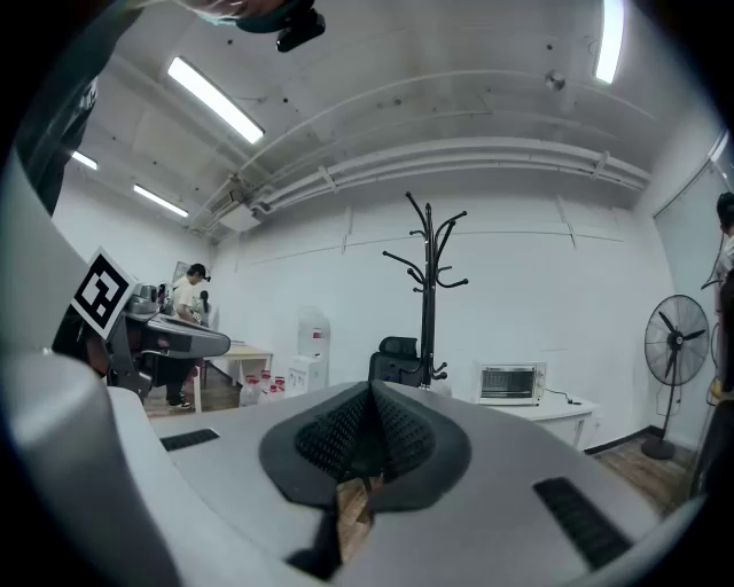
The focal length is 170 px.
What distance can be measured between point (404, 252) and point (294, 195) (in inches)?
66.41

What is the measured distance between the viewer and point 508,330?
1250 millimetres

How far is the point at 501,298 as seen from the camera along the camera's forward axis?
1332 millimetres

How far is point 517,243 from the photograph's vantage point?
1368mm

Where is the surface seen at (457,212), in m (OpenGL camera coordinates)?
(0.937, 0.902, -1.669)

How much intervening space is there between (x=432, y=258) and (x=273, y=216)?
334.5 cm

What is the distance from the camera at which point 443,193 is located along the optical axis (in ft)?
5.837

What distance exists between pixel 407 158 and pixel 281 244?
2.199 meters

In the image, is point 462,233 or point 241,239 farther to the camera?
point 241,239

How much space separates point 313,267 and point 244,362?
6.470 ft

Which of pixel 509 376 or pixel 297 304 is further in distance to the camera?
pixel 297 304

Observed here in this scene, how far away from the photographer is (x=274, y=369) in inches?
81.60

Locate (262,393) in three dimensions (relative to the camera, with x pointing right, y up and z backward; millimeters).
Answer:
(-1201, -1088, -1578)

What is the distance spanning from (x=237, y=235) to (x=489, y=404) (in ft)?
16.409

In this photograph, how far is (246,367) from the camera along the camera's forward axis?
2.328 m

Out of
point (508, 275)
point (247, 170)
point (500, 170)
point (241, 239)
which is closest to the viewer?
point (508, 275)

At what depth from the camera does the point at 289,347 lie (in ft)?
6.680

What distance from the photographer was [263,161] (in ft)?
6.751

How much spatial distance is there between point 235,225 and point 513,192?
4.448 m

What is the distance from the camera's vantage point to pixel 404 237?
1813mm

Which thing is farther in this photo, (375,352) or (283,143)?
(283,143)

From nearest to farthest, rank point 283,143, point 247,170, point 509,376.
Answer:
1. point 509,376
2. point 283,143
3. point 247,170

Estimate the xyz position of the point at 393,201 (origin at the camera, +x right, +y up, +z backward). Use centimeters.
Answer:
(28.6, 117.3, -198.9)
